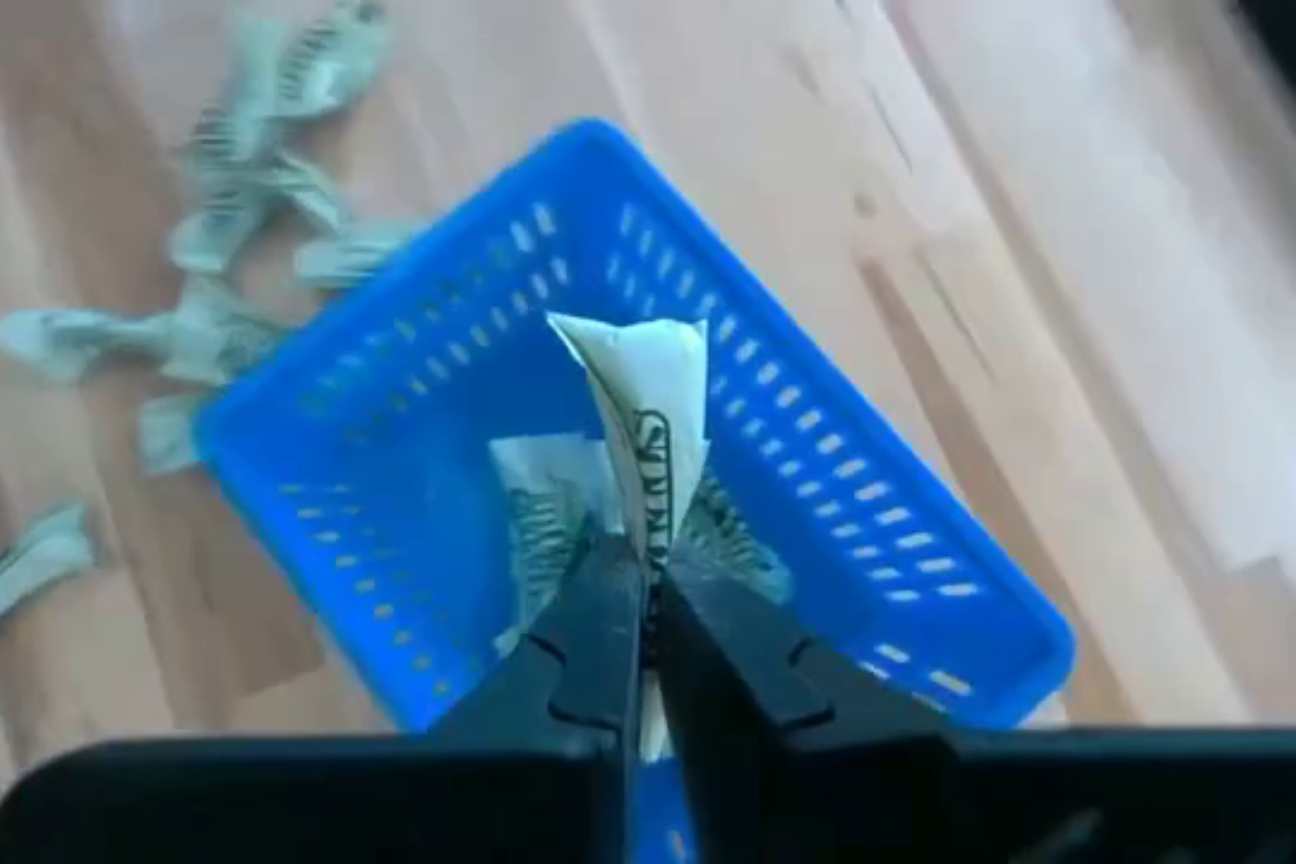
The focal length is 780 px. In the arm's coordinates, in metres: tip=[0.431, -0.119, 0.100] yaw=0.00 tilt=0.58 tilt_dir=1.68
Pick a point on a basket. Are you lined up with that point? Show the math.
Basket: at (375, 433)
Spot straight below the gripper: (646, 587)
Error right in the picture ≈ -0.071 m
Error up in the picture ≈ 0.039 m
Picture right, in the arm's axes = (cos(yaw), sin(yaw)) = (cos(0.00), sin(0.00)) = (1.000, 0.000)
Picture up, in the arm's axes = (-sin(yaw), cos(yaw)) = (0.000, 1.000)
Move = error right × picture right + error up × picture up = -0.071 × (1.000, 0.000) + 0.039 × (0.000, 1.000) = (-0.071, 0.039) m
Target = tip + move = (0.431, -0.119) + (-0.071, 0.039) = (0.360, -0.080) m
Length of the move = √((-0.071)² + 0.039²) = 0.081 m
Lined up (within 0.02 m)? 0.081 ≥ 0.02, so no
